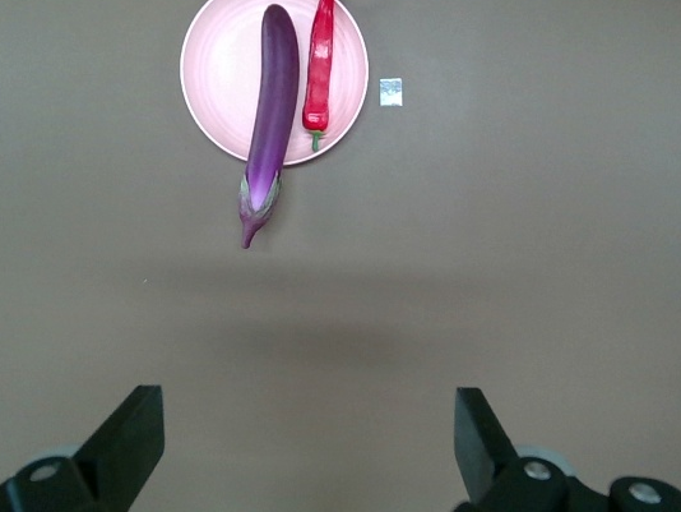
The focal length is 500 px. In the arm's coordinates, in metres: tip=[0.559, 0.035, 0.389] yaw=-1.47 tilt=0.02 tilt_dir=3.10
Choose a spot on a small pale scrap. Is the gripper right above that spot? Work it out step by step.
Small pale scrap: at (389, 92)
Spot straight below the gripper: (334, 227)
Error right in the picture ~ 0.063 m
Error up in the picture ~ 0.149 m
Picture right, in the arm's axes = (cos(yaw), sin(yaw)) = (cos(-1.47), sin(-1.47)) = (0.101, -0.995)
Picture up, in the arm's axes = (-sin(yaw), cos(yaw)) = (0.995, 0.101)
Move = error right * picture right + error up * picture up = 0.063 * (0.101, -0.995) + 0.149 * (0.995, 0.101) = (0.155, -0.048) m
New position = tip + move = (0.559, 0.035) + (0.155, -0.048) = (0.714, -0.013) m
Distance to move = sqrt(0.155**2 + (-0.048)**2) = 0.162 m
Lined up (within 0.02 m)? 0.162 >= 0.02, so no
